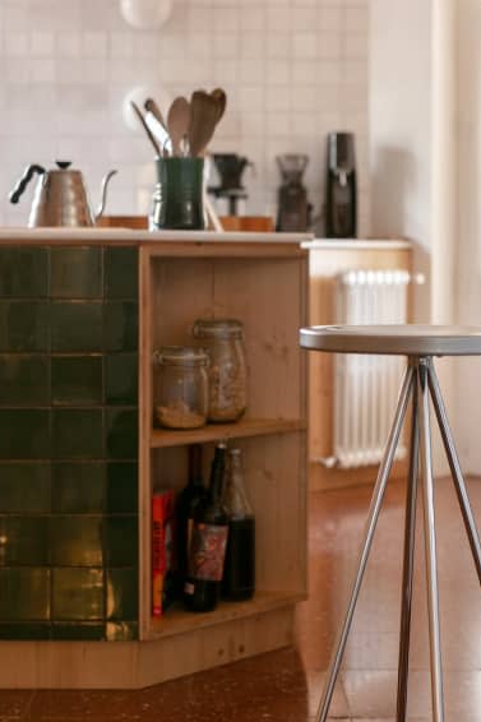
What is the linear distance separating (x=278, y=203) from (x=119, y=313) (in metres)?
2.81

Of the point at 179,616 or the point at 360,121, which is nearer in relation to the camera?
the point at 179,616

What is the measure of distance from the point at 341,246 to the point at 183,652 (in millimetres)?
2456

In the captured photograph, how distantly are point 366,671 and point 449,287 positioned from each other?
8.72 ft

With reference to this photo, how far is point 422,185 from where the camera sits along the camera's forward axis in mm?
5435

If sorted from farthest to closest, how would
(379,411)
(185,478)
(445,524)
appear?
(379,411)
(445,524)
(185,478)

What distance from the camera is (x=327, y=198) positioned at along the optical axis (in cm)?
553

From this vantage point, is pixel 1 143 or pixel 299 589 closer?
pixel 299 589

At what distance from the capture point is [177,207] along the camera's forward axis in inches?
122

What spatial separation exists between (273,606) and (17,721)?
2.19ft

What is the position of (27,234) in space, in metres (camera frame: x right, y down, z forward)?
(-0.42, -0.25, 2.75)

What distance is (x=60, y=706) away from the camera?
278cm

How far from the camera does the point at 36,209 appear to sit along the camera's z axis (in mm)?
3091

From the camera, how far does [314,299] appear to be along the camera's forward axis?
16.8ft

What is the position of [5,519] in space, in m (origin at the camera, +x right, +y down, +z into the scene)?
(-0.46, 0.31, 2.79)

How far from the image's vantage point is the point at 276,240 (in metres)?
3.03

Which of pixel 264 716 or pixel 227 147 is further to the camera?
pixel 227 147

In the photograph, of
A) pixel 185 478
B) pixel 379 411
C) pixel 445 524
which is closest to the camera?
pixel 185 478

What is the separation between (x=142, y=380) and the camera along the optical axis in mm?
2768

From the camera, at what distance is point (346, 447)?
5.20 metres

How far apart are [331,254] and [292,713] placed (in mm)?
2657

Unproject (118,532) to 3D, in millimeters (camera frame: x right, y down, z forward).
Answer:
(-241, 336, 2793)
